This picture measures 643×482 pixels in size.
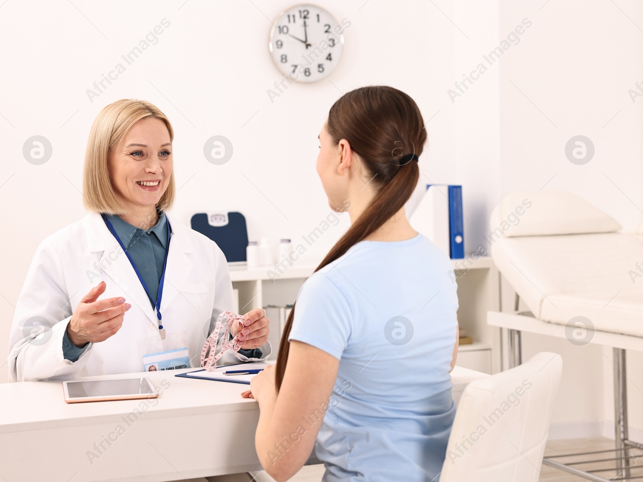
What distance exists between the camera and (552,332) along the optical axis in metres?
2.52

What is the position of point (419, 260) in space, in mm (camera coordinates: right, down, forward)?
(173, 34, 1113)

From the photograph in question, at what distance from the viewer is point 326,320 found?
1.00m

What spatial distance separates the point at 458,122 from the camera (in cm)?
362

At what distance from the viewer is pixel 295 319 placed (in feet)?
3.37

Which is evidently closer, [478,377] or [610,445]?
[478,377]

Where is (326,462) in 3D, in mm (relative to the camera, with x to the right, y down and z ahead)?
(10, 406, 1156)

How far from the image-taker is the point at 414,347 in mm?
1081

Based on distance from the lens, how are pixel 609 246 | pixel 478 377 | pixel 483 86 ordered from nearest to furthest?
pixel 478 377 < pixel 609 246 < pixel 483 86

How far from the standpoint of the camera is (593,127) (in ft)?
11.2

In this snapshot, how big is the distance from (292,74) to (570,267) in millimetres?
1688

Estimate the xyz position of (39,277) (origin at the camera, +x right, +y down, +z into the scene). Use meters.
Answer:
(-0.73, 0.09, 1.61)

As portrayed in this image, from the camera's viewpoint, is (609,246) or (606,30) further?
(606,30)

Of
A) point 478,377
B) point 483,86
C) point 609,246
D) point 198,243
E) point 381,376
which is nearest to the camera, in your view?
point 381,376

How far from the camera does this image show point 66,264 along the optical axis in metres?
1.65

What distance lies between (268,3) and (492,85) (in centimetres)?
125

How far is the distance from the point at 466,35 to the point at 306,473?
246cm

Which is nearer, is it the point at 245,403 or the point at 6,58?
the point at 245,403

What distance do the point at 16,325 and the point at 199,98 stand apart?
188 centimetres

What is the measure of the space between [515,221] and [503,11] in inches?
47.3

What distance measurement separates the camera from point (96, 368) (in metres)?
1.66

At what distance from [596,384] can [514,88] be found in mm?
1638

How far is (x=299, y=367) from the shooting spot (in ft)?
3.29
